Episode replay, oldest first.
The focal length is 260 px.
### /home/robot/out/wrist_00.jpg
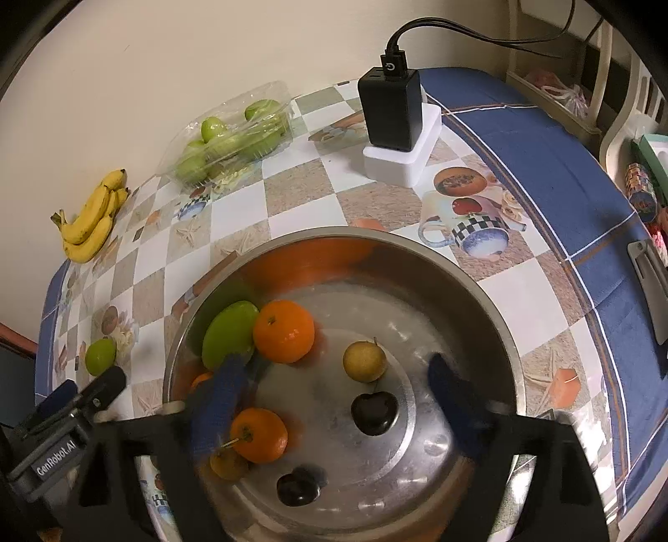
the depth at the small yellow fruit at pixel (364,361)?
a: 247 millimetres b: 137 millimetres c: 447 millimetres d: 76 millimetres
b
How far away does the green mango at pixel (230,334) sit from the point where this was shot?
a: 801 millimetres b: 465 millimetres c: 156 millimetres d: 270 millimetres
c
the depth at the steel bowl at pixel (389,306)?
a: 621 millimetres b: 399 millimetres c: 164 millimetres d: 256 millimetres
c
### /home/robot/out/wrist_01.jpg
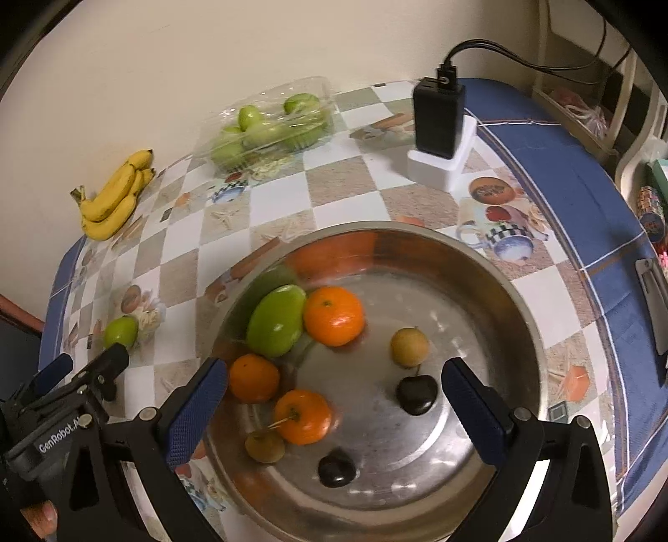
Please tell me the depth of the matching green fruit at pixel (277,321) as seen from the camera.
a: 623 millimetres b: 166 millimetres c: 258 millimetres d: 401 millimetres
b
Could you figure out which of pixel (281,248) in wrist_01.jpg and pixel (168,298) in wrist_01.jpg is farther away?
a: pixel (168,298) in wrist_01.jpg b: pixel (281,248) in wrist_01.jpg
a
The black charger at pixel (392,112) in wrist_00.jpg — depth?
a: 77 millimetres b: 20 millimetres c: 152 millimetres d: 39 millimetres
c
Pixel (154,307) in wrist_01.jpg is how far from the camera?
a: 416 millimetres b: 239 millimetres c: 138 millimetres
b
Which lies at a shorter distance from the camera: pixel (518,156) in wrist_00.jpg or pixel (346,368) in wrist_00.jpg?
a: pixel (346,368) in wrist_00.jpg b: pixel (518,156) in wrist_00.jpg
a
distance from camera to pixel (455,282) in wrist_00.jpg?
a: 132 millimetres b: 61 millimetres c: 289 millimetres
a
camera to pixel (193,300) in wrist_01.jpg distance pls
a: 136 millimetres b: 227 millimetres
b
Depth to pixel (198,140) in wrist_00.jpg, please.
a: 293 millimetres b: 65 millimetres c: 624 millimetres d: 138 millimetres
a
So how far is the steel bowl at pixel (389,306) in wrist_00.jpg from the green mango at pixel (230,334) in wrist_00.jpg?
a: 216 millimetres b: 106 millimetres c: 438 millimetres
b
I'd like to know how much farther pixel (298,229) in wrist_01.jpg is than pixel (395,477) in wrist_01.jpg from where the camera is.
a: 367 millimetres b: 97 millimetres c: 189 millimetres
b
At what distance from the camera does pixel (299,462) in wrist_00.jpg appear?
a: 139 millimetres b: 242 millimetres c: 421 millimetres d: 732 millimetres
a
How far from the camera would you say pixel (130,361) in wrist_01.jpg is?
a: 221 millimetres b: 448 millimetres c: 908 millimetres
a
